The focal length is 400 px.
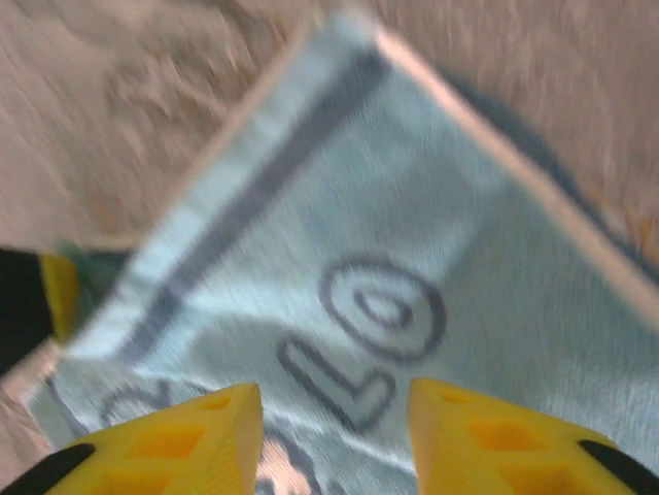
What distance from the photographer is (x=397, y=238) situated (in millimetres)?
137

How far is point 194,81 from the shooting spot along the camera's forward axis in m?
0.181

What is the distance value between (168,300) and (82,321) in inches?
2.82

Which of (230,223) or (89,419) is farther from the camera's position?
(89,419)

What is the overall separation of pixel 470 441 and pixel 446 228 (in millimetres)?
80

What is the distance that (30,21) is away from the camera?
215mm

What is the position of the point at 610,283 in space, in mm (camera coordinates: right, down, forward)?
(90, 11, 129)

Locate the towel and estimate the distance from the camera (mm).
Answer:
[412, 258], 137 mm

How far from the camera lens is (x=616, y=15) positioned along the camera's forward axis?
12.6cm

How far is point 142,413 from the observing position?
0.198 meters

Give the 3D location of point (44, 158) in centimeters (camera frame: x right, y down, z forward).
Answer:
(-15.5, -4.9, 21.6)

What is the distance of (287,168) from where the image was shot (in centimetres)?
13.8

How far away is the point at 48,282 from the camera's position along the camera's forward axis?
16.5cm

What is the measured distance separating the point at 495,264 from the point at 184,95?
0.497ft

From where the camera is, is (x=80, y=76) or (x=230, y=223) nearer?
(x=230, y=223)

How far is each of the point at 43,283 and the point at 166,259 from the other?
59mm

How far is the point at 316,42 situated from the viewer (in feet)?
0.413

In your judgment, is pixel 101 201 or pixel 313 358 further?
pixel 101 201
